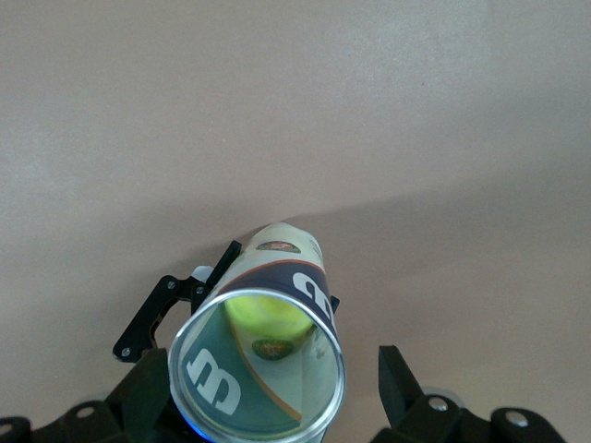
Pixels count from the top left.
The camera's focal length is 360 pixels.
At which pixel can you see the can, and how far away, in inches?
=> (278, 276), 6.6 inches
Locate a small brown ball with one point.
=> I can't find the small brown ball in this picture.
